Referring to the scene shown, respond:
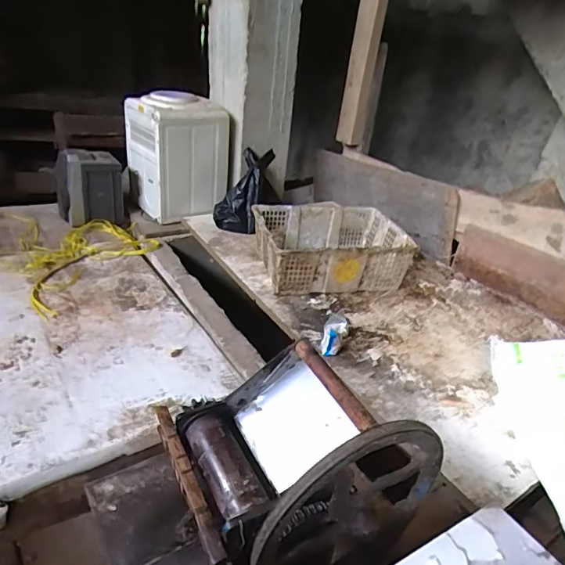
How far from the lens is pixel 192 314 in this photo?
1267 mm

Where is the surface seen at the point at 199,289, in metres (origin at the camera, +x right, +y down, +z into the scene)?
(-0.262, 0.021, 1.376)

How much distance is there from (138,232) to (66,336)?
712 millimetres

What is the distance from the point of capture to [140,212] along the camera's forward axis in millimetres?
1815

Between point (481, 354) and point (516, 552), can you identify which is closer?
point (516, 552)

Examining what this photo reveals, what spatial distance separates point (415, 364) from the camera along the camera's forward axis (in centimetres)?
110.8

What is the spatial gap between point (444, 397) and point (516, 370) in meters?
0.166

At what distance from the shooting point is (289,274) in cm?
129.6

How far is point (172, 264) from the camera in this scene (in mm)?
1500

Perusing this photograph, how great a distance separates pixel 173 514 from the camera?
71.0 centimetres

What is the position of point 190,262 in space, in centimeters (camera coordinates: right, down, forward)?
(-35.3, -7.7, 167.9)

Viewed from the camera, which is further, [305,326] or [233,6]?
[233,6]

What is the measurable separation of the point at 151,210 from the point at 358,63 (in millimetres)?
1066

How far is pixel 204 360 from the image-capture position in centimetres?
109.2

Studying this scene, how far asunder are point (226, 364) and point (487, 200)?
1052 mm

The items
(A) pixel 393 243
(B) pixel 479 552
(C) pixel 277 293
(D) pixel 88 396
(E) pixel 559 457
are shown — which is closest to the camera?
(B) pixel 479 552

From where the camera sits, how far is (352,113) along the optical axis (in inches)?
77.18

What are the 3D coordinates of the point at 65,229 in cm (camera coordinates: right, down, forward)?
(-82.4, -20.0, 166.0)

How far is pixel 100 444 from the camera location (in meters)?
0.845

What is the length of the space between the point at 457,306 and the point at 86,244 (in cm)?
127.0

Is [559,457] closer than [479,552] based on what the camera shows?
No

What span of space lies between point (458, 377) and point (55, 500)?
3.009 feet

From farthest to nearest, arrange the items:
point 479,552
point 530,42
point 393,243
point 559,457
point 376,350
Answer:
point 530,42 > point 393,243 > point 376,350 > point 559,457 > point 479,552
